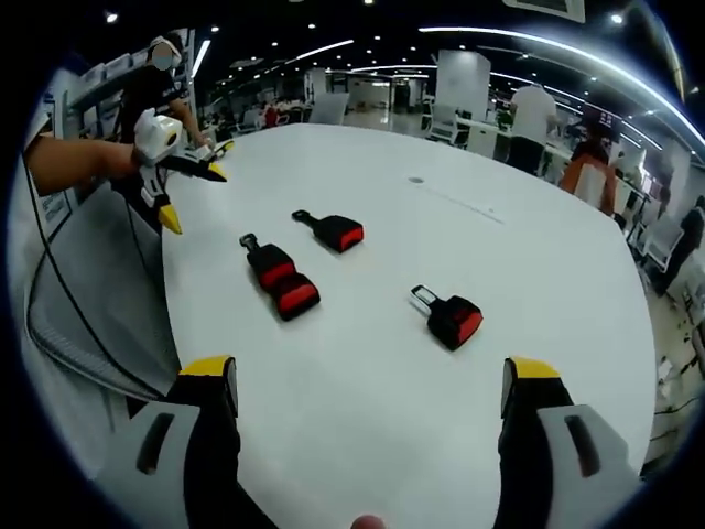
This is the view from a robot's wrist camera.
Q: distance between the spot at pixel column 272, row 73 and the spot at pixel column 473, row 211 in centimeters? approx. 713.7 centimeters
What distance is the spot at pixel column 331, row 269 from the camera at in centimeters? approx. 34.3 centimeters
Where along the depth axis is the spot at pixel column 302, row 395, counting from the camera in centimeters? approx. 19.7 centimeters
